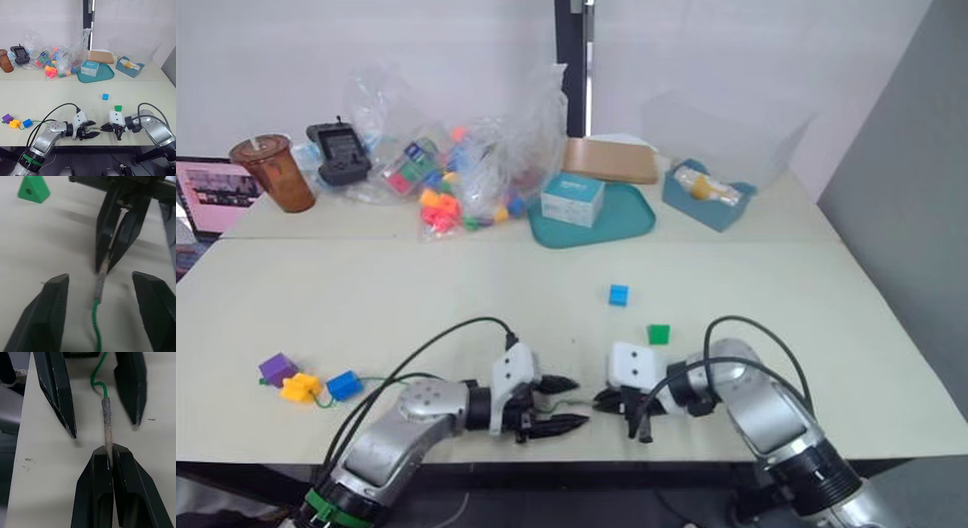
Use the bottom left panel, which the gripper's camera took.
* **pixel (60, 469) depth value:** 0.10 meters
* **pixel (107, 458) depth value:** 0.07 meters
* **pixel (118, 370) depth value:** 0.11 meters
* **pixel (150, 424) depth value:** 0.11 meters
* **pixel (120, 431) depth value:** 0.11 meters
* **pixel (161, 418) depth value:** 0.11 meters
